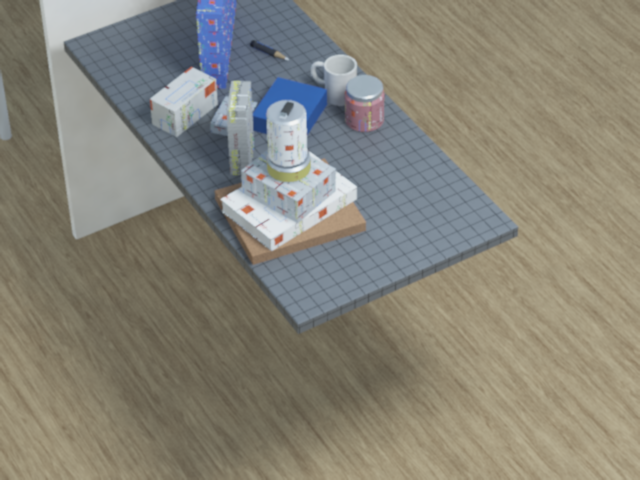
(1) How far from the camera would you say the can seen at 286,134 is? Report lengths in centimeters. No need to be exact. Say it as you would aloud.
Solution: Three hundred sixty-five centimetres.
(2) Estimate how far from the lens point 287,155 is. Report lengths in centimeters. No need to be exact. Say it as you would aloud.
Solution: Three hundred sixty-nine centimetres.
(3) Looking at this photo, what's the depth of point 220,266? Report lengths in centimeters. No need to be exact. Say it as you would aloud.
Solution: Four hundred sixty-six centimetres.
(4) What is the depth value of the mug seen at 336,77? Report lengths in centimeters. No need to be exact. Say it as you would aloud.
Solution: Four hundred three centimetres.
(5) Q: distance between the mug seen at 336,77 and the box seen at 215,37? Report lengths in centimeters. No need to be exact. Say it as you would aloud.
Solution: Twenty-seven centimetres.
